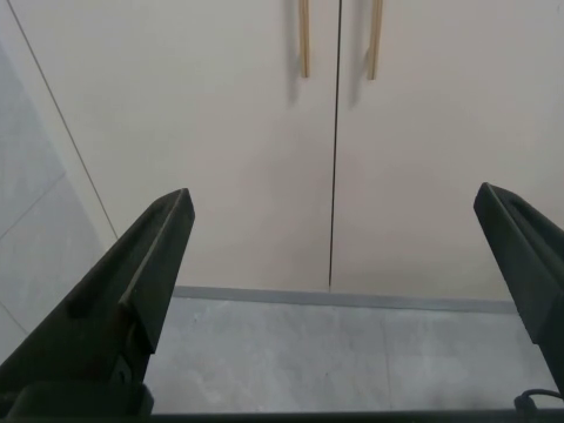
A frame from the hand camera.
Input: What is the distance between the camera and the double doors @ [427, 140] (mm)? Use a full sentence.
Output: The estimated depth of the double doors @ [427, 140] from the camera is 522 millimeters.
Input: What's the depth to the grey tiled floor @ [321, 351] (mm)? Use a full sentence.
Output: Relative to the camera, the grey tiled floor @ [321, 351] sits at a depth of 777 millimeters.
Input: Depth difference? the point at [485, 286] vs. the point at [396, 196]. (in mm) Use a full sentence.
Output: From the viewpoint, the point at [485, 286] is farther than the point at [396, 196] by approximately 102 millimeters.
Input: Which lies at a shorter distance from the camera: the point at [487, 96] or the point at [166, 175]? Use a full sentence.
Output: Of the point at [487, 96] and the point at [166, 175], the lower depth value goes to the point at [487, 96].
Input: For this photo, is the point at [98, 67] or the point at [358, 356] closer to the camera? Use a full sentence.
Output: Between the point at [358, 356] and the point at [98, 67], the nearer to the camera turns out to be the point at [98, 67].
Input: Tell me the distance from the viewpoint to the point at [209, 18]. (in mm) Use a full sentence.
Output: The z-distance from the camera to the point at [209, 18] is 461 millimeters.
Input: Not the pixel distance, the real one: how far is the grey tiled floor @ [321, 351] from the double doors @ [427, 140] (mm)? Use a full sentence.
Output: The Euclidean distance from the grey tiled floor @ [321, 351] to the double doors @ [427, 140] measures 484 millimeters.
